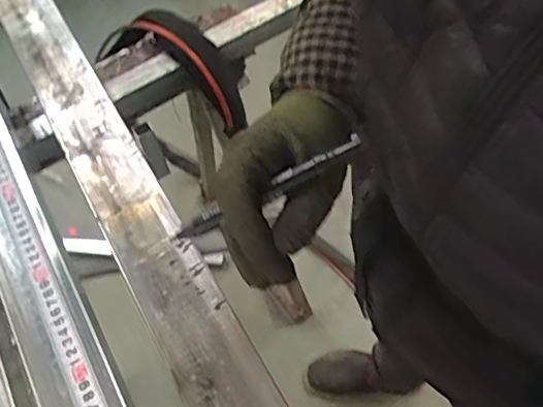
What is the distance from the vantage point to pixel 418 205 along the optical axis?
0.33 metres

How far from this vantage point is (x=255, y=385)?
510 millimetres

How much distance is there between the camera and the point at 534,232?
0.852 ft

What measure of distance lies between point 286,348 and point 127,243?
756 mm

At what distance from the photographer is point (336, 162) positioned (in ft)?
1.24

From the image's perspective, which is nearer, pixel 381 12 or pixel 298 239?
pixel 381 12

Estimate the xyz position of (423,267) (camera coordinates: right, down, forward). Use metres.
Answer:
(0.124, 0.052, 0.473)

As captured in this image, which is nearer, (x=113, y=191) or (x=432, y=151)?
(x=432, y=151)

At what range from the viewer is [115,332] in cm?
118.2

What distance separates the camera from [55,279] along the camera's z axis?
0.50m

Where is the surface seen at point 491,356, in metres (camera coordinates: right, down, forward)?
(0.174, 0.121, 0.457)

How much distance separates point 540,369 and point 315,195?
22.8 cm

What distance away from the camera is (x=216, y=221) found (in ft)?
1.28

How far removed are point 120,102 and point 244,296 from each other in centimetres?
75.1

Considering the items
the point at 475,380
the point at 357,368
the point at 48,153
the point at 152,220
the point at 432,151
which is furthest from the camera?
the point at 357,368

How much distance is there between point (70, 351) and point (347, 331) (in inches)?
35.56

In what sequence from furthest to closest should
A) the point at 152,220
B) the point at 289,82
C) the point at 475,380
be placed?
the point at 152,220
the point at 475,380
the point at 289,82

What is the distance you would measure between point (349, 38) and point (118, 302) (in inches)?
35.09

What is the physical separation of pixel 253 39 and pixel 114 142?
308 mm

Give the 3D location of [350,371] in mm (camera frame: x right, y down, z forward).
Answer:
(174, 370, 1276)

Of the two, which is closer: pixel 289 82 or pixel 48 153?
pixel 289 82

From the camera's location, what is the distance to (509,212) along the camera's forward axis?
263 millimetres

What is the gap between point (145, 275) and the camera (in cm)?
56.8
